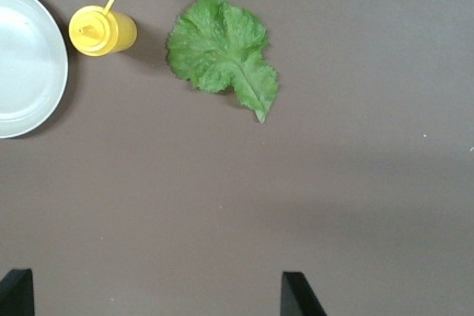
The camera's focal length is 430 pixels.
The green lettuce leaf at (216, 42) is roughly 14 cm across.
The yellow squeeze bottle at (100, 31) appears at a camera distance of 39 cm.
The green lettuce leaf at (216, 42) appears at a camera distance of 52 cm.
